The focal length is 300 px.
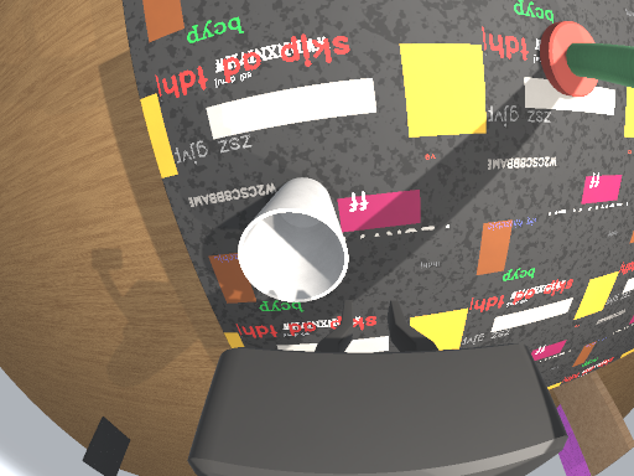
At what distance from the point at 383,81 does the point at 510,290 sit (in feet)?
1.112

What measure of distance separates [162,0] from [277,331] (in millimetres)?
446

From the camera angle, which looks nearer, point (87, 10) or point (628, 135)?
point (628, 135)

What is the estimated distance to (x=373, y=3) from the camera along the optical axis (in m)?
0.223

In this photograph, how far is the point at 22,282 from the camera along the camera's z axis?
1262mm

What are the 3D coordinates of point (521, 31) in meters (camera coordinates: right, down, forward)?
(0.218, -0.219, 0.217)

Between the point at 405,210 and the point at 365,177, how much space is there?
5.9 centimetres

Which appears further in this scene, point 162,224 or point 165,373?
point 165,373

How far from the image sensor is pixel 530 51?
22.6cm

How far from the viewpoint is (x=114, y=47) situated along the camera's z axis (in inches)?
27.98

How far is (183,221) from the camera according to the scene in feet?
1.122

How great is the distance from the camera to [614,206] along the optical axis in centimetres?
30.2

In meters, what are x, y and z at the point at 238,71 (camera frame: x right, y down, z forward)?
(-0.077, -0.163, 0.260)

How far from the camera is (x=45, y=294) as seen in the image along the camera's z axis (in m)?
1.287

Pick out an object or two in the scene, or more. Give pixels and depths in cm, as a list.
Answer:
- cup [295,244]: 31.0 cm

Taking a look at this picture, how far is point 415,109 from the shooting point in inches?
10.73

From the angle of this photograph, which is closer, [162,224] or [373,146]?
[373,146]

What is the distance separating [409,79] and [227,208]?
0.238m
